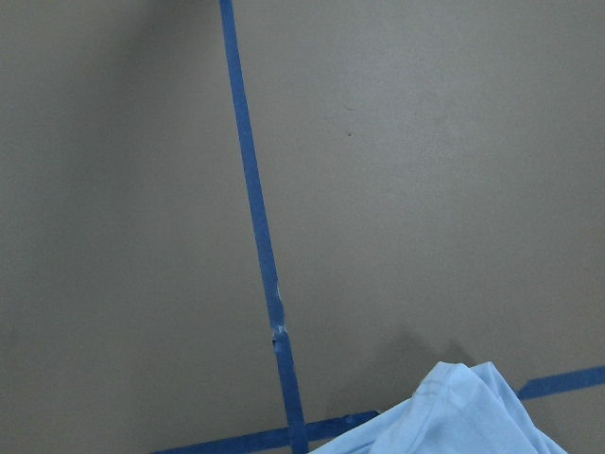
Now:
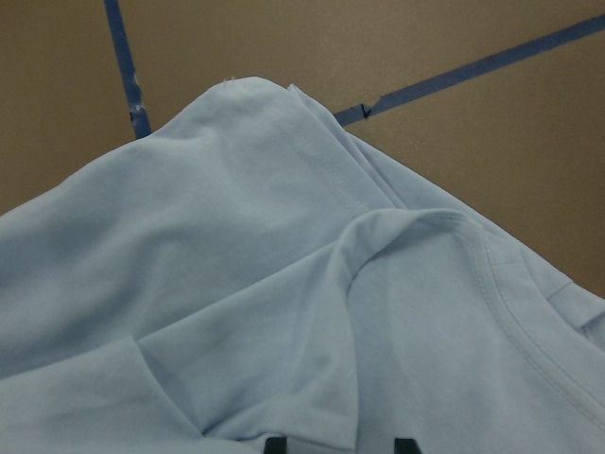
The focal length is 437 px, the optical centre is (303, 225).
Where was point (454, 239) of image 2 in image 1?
out of view
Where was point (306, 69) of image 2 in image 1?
[453, 325]
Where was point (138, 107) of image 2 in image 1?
[280, 328]
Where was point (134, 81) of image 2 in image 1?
[277, 295]
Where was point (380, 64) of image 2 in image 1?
[529, 339]
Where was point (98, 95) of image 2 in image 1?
[240, 302]
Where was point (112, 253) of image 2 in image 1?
out of view
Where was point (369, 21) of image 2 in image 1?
[521, 279]
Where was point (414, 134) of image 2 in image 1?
[556, 434]
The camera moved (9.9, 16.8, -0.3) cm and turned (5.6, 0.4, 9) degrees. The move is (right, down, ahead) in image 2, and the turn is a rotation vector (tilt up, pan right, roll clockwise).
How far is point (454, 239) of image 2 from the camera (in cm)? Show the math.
In image 1: out of view, so can't triangulate
Depth by eye ≈ 20.5 cm
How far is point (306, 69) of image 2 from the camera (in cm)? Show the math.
In image 1: (453, 325)
Lens distortion: small
Without the rotation = (453, 325) rotated by (-5.6, -0.4, -9) degrees = (471, 345)
Parallax in y = 345 − 69 = 276 px
Pixels from centre = 345 − 225 = 120 px
Depth = (focal length × move down − pixels from centre × move ahead) / parallax = (437 × 16.8 − 120 × (-0.3)) / 276 = (7341.6 − (-36)) / 276 = 7377.6 / 276 = 26.7 cm
